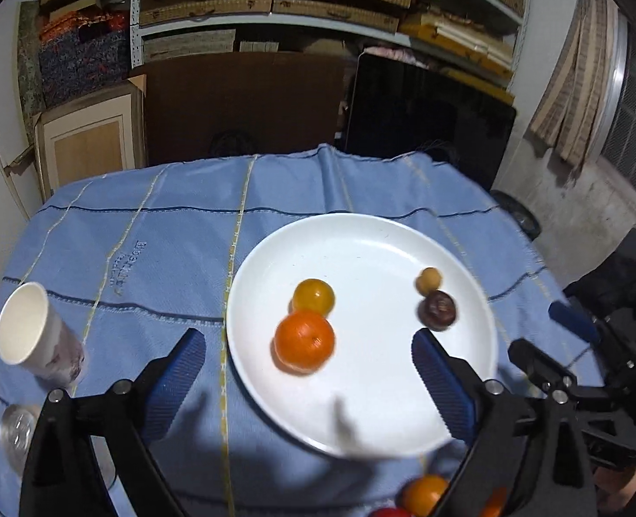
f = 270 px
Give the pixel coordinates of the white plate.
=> 355,408
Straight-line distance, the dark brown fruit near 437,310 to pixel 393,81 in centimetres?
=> 103.4 cm
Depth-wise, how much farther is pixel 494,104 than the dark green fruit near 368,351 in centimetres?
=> no dark green fruit in this image
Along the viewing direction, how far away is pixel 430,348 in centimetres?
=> 9.5 cm
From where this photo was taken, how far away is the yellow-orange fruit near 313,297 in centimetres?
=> 21.8 cm
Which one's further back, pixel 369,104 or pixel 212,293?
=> pixel 369,104
